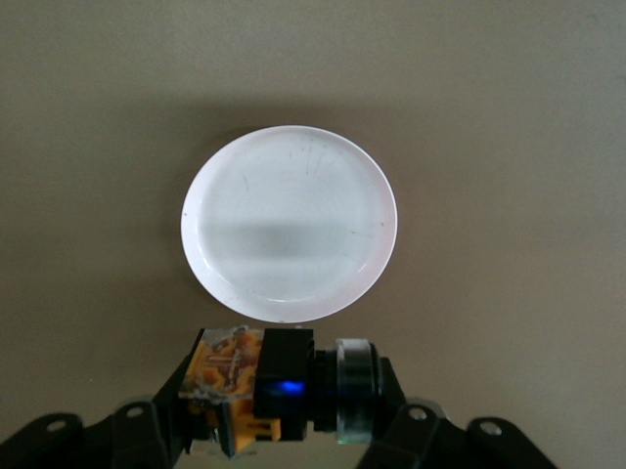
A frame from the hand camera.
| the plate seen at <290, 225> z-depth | 34.0 centimetres |
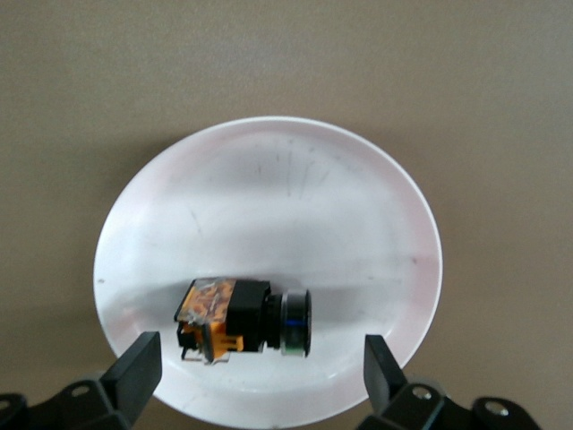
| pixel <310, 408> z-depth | 21.7 centimetres |
